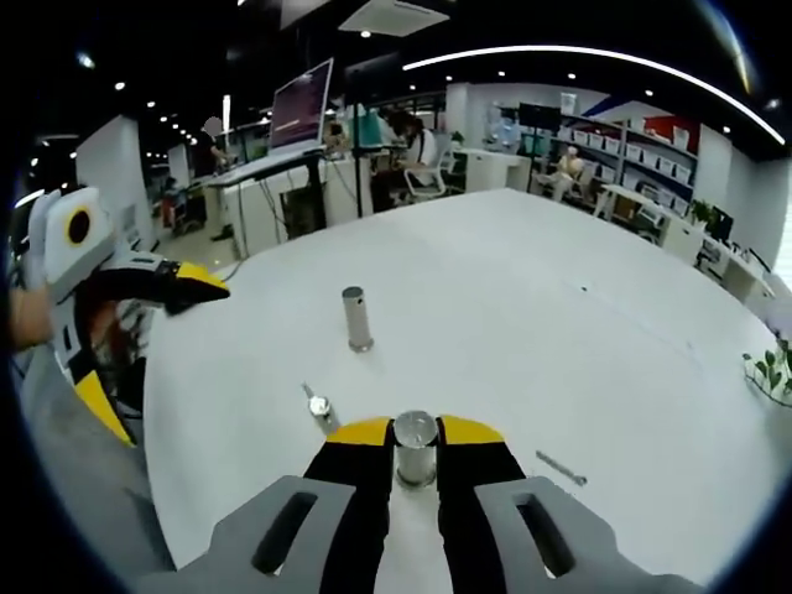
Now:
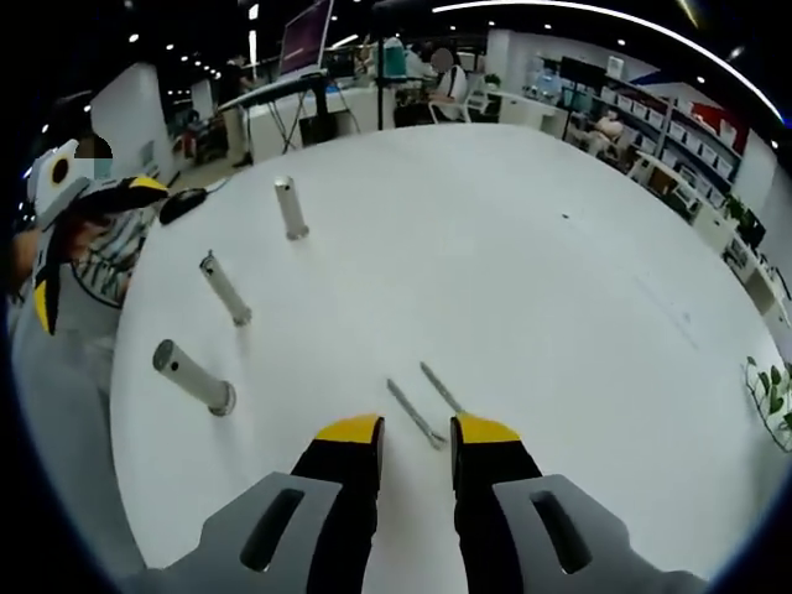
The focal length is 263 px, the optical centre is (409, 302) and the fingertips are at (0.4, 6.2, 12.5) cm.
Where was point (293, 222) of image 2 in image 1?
[360, 334]
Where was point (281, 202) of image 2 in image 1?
[348, 314]
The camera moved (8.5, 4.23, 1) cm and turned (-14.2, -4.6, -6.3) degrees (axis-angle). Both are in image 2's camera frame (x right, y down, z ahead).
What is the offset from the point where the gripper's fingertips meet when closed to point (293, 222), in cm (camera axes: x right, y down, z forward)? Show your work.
Same point in image 1: (360, 334)
Lens distortion: too large to triangulate
Estimated depth ~ 23.3 cm
Right of the camera ~ -11.4 cm
Down from the camera ~ -7.9 cm
From the fingertips = (right, down, depth) - fingertips = (-11.4, -7.9, 23.3) - (0.4, 6.2, 12.5) = (-11.8, -14.1, 10.8) cm
Would closing now pinch that exact spot? no
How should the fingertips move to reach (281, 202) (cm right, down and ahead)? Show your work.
Same point in image 1: (348, 314)
Lens distortion: too large to triangulate
Estimated depth ~ 21.6 cm
Right of the camera ~ -12.2 cm
Down from the camera ~ -9.5 cm
From the fingertips = (right, down, depth) - fingertips = (-12.2, -9.5, 21.6) - (0.4, 6.2, 12.5) = (-12.6, -15.7, 9.1) cm
Would closing now pinch that exact spot? no
